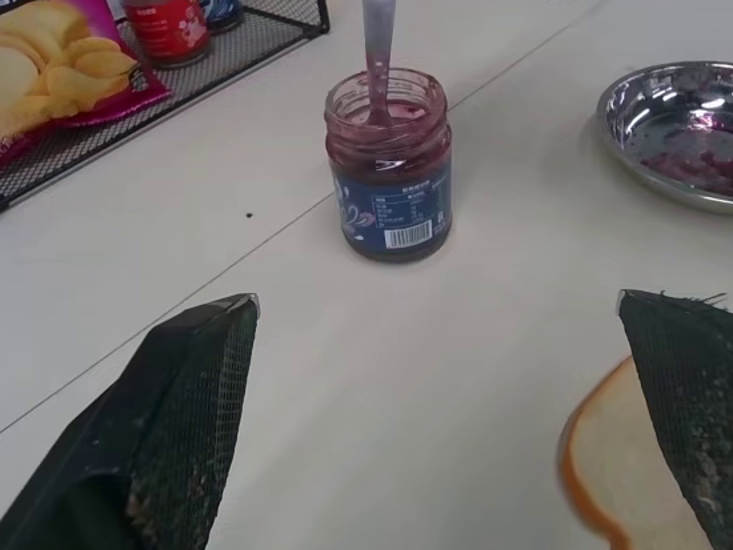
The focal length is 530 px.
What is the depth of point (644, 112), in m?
0.33
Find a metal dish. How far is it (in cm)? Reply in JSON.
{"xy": [671, 117], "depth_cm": 32.5}
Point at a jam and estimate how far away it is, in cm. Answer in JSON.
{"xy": [389, 164], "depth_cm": 22.2}
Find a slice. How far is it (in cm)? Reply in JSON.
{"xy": [624, 490], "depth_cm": 17.7}
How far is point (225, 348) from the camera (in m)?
0.08
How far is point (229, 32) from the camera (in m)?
0.47
